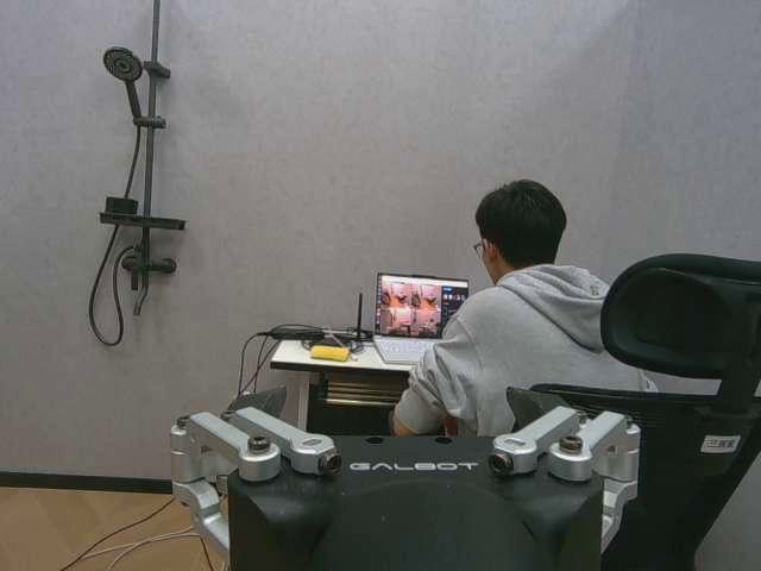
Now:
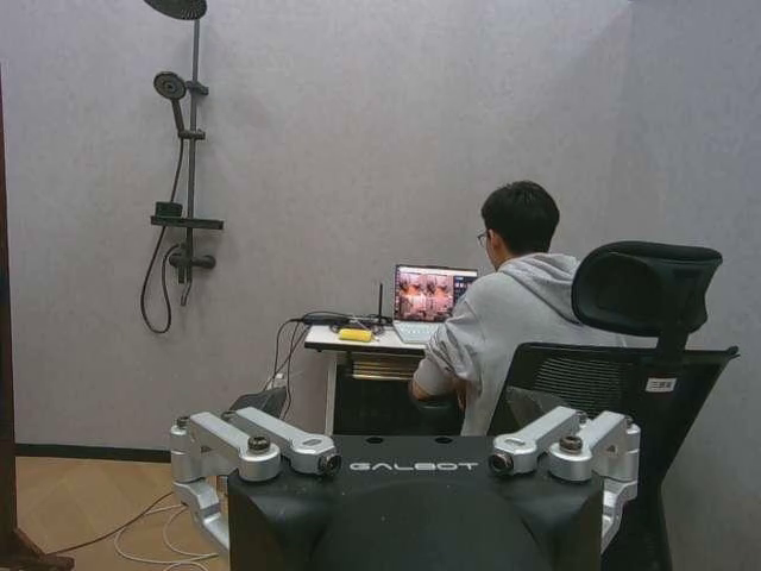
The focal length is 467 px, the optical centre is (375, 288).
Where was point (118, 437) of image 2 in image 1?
[60, 462]
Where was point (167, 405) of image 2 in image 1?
[118, 426]
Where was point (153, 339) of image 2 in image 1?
[103, 352]
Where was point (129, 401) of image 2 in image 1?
[73, 421]
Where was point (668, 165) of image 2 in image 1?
[681, 169]
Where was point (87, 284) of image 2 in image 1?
[27, 289]
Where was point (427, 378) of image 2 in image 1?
[411, 414]
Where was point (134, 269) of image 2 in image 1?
[83, 272]
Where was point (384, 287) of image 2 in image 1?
[364, 297]
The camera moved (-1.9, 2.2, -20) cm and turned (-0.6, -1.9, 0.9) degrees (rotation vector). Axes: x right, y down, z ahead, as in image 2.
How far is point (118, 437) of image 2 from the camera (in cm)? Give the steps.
Same point in image 1: (60, 462)
Lens distortion: small
Without the rotation = (60, 462) rotated by (0.6, 1.9, -0.9) degrees = (86, 458)
Disparity in x = 86 − 118 = -32 px
Pixels from centre = 86 − 375 = -289 px
Depth = (focal length × move right − pixels from centre × move ahead) ÷ disparity = (467 × (-1.9) − (-289) × (-20)) ÷ (-32) = (-887.3 − 5780) ÷ (-32) = -6667.3 ÷ (-32) = 208.4 cm
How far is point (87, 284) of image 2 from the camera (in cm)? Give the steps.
Same point in image 1: (27, 289)
Lens distortion: small
Without the rotation = (27, 289) rotated by (0.6, 1.9, -0.9) degrees = (51, 289)
Disparity in x = 51 − 87 = -36 px
Pixels from centre = 51 − 375 = -324 px
Depth = (focal length × move right − pixels from centre × move ahead) ÷ disparity = (467 × (-1.9) − (-324) × (-20)) ÷ (-36) = (-887.3 − 6480) ÷ (-36) = -7367.3 ÷ (-36) = 204.6 cm
